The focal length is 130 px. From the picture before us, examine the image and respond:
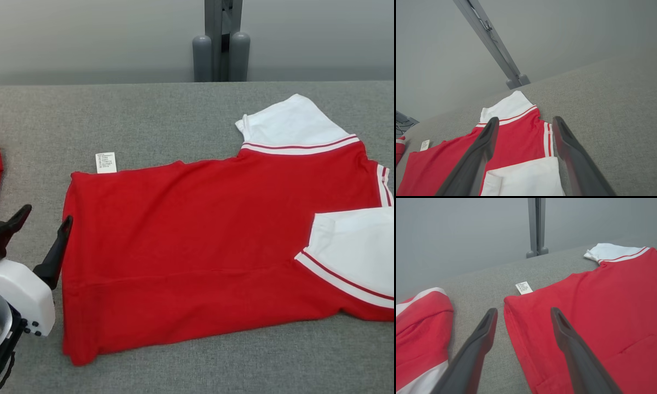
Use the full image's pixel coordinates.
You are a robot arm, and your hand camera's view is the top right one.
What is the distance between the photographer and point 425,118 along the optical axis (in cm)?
101.1

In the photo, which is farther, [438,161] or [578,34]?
[578,34]

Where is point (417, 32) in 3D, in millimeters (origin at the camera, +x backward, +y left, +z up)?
(-540, 439, 263)

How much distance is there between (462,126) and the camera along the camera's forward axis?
0.365 meters

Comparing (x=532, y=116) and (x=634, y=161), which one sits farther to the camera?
(x=532, y=116)

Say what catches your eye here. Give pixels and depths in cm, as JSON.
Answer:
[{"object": "garment", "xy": [518, 136], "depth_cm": 24.6}]

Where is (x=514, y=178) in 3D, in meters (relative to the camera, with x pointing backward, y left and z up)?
(-0.191, 0.017, -0.121)

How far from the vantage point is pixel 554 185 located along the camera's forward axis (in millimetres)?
165

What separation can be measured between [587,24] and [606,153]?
46.1 centimetres

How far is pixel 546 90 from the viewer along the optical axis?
329mm

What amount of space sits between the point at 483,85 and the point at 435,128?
0.344 m

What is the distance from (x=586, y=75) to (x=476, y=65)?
1.649ft

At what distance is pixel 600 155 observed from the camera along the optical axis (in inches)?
7.01

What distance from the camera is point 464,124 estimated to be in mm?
369

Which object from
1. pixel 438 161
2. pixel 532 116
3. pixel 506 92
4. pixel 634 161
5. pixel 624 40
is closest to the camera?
pixel 634 161

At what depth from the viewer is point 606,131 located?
19.7cm

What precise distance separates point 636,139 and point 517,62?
1.743 feet

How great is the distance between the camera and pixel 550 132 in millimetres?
225
